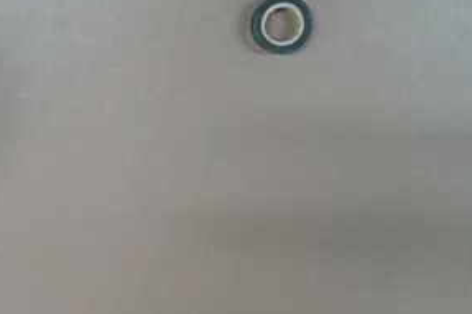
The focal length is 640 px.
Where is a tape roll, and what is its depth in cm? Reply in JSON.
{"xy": [277, 5], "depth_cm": 57.0}
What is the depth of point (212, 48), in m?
0.591
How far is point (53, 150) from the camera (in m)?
0.610
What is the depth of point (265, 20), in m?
0.576
